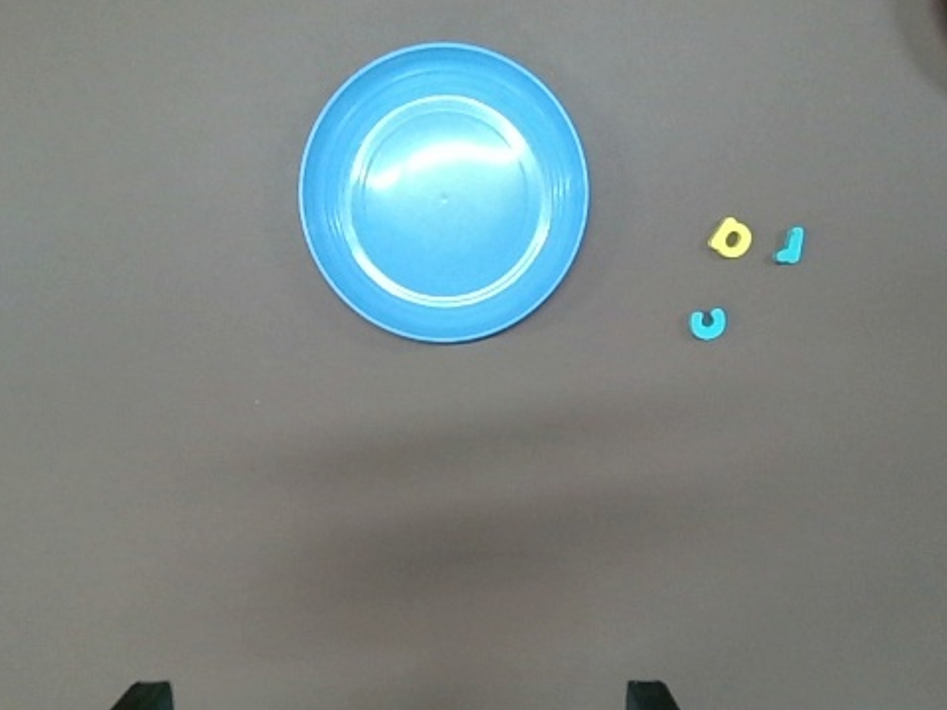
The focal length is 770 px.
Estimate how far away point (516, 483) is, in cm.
58.5
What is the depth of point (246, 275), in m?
0.558
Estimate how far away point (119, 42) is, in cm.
52.6
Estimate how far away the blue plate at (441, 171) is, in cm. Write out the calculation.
Physical size ≈ 19.8 cm
Edge pixels: (443, 44), (443, 341)
Size in pixels = 341 − 44 = 297 px
Distance = focal length × physical size ÷ size in pixels = 770 × 19.8 ÷ 297 = 51.3 cm
